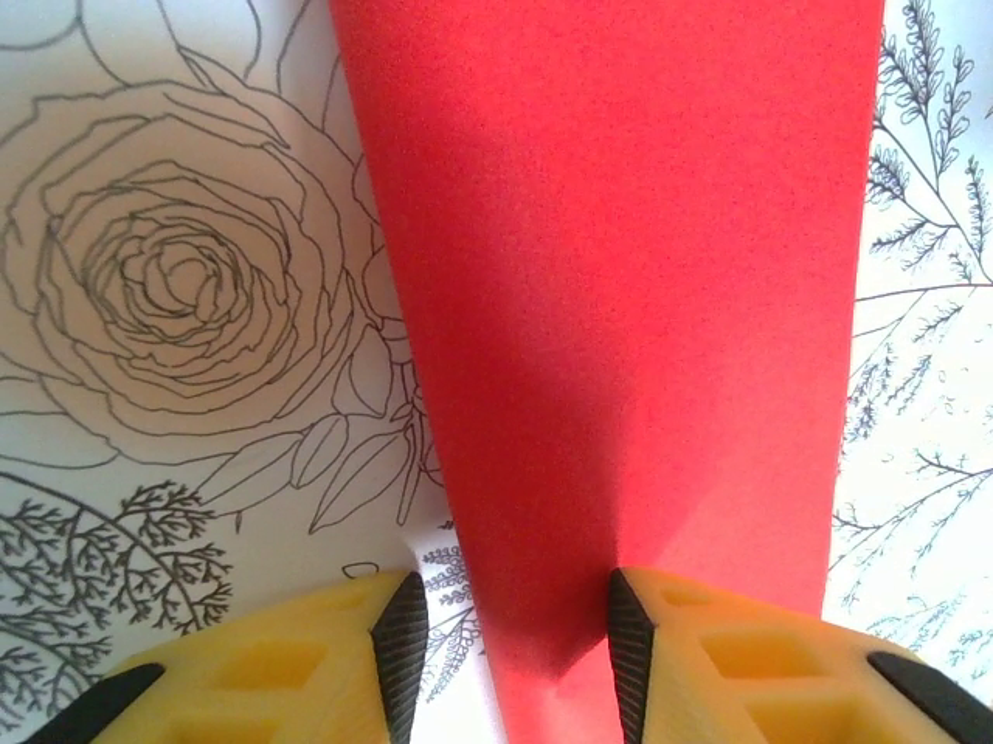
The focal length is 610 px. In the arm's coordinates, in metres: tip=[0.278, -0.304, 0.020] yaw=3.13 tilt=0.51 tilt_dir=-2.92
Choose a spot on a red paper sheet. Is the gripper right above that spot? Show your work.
Red paper sheet: at (618, 185)
Where the gripper would land: (506, 585)
Gap right in the picture: about 0.018 m
Gap up in the picture: about 0.059 m
Picture right, in the arm's axes = (cos(yaw), sin(yaw)) = (cos(3.13), sin(3.13)) = (-1.000, 0.012)
Picture up, in the arm's axes = (-sin(yaw), cos(yaw)) = (-0.012, -1.000)
Move = gap right * picture right + gap up * picture up = 0.018 * (-1.000, 0.012) + 0.059 * (-0.012, -1.000) = (-0.019, -0.059) m
Target = tip + move = (0.278, -0.304) + (-0.019, -0.059) = (0.259, -0.363) m
Distance to move = sqrt((-0.019)^2 + (-0.059)^2) = 0.062 m
Lined up (within 0.02 m)? 0.062 >= 0.02, so no
